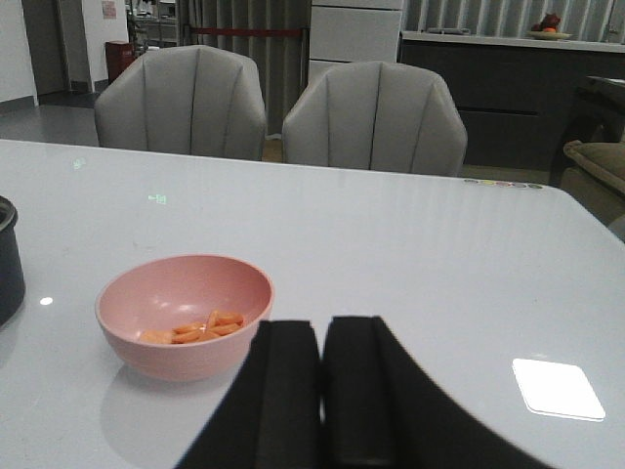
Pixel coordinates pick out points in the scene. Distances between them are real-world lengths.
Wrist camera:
The estimated distance from point x=446, y=125 to point x=153, y=401 is 1044 millimeters.
The z-distance from the camera to point x=153, y=401 is 356 millimeters.
Ranking point x=446, y=125 and point x=213, y=223 by depth, the farther comes out as point x=446, y=125.
The distance between the camera and point x=579, y=96 comes out to 1984 millimeters.
Between point x=396, y=259 and point x=222, y=319, the more distant from the lens is point x=396, y=259.
The 3D distance between point x=315, y=190 and point x=213, y=223 comes to 210 millimeters.
The camera depth at point x=315, y=190 is 800 millimeters.
